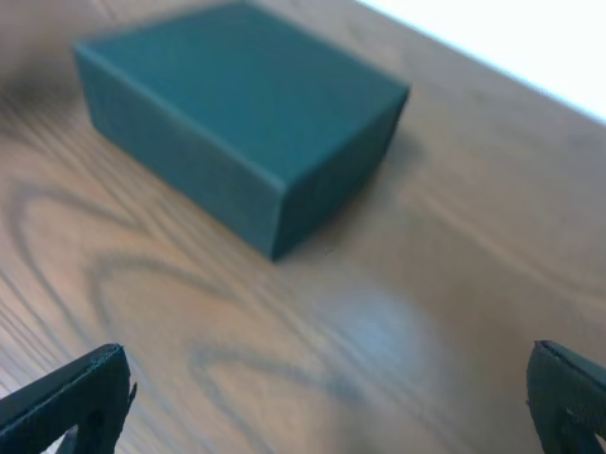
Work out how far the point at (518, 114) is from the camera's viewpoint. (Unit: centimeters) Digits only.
51.2
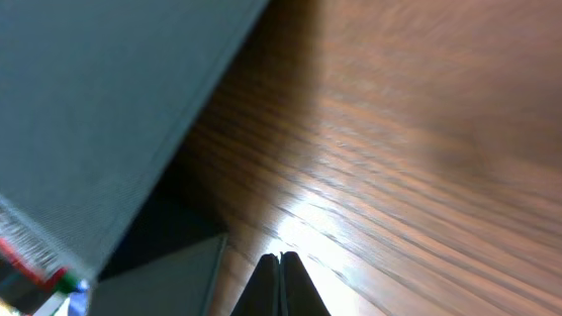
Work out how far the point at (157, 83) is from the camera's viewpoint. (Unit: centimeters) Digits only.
13.6
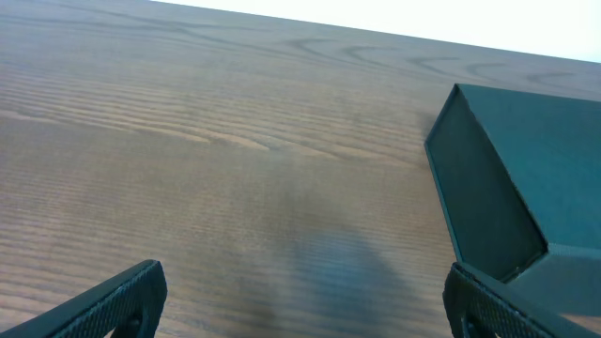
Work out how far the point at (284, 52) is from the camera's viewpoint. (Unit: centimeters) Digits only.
46.8
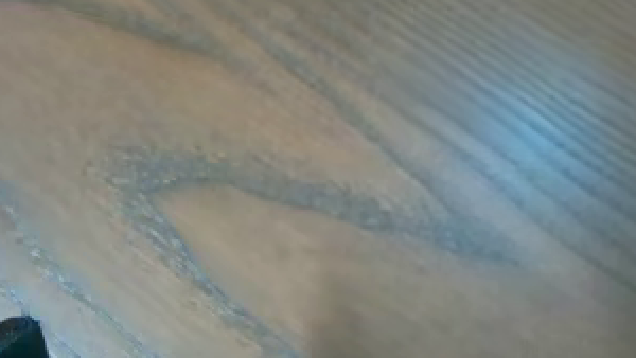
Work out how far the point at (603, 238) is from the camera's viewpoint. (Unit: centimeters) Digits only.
20.1
